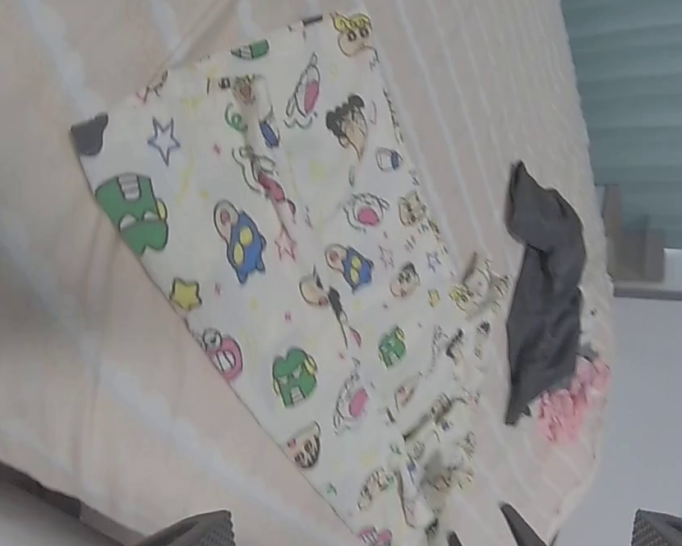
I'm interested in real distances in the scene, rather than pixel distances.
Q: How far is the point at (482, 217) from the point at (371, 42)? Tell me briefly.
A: Roughly 34.7 centimeters.
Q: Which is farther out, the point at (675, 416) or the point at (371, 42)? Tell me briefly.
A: The point at (675, 416), I'd say.
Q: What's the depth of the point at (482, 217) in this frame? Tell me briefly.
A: 64.4 centimeters or so.
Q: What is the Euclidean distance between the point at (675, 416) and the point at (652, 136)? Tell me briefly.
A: About 111.1 centimeters.
